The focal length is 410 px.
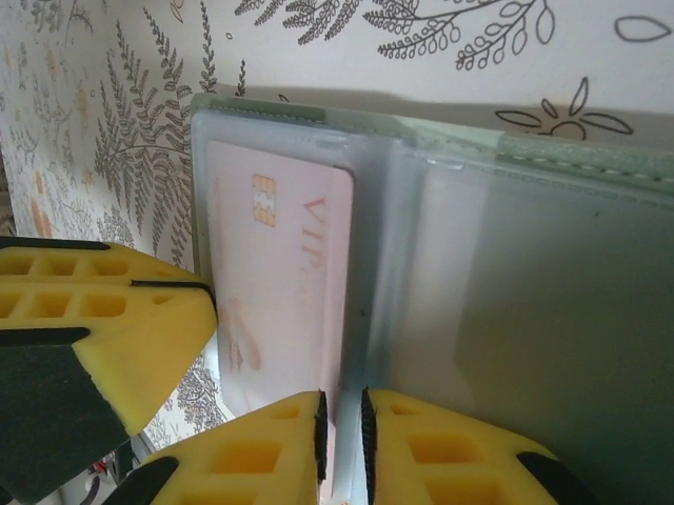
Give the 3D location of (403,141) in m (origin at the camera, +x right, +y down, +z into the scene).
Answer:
(0.012, -0.021, 0.078)

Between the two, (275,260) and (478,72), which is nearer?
(478,72)

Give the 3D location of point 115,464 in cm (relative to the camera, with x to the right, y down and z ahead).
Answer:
(-16.9, 16.0, 30.6)

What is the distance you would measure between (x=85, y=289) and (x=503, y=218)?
106 millimetres

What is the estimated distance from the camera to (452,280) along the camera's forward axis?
7.6 centimetres

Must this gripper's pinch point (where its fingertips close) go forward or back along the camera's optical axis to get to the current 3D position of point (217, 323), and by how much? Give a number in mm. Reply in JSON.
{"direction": "forward", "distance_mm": 39}

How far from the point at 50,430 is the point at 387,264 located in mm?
92

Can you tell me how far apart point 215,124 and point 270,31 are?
0.028 metres

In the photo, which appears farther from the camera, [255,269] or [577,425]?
[255,269]

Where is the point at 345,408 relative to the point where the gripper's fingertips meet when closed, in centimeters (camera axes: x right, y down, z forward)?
(0.0, 0.2, 0.4)

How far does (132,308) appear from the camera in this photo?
0.354 feet

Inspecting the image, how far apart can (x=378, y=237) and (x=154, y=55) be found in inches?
4.94

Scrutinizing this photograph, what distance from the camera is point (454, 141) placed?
0.072m

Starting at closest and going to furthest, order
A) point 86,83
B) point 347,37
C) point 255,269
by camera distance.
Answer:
1. point 347,37
2. point 255,269
3. point 86,83

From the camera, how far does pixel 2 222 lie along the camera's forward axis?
50.3 cm

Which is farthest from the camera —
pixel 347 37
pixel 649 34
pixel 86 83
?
pixel 86 83

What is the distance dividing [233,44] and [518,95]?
0.281 ft

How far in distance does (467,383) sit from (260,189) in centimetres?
6.4

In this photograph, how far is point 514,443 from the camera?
66mm

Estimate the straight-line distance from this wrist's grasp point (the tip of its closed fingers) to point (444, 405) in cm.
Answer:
2.3

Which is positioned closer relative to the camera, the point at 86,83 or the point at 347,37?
the point at 347,37

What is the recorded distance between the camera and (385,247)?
84mm

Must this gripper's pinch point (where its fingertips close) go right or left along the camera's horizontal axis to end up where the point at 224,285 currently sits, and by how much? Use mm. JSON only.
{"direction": "left", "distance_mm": 36}

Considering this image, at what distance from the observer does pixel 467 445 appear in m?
0.070

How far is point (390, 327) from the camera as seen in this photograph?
89mm

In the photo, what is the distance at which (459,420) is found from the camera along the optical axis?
0.074m

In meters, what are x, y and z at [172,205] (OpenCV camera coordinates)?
(-0.068, -0.019, 0.167)
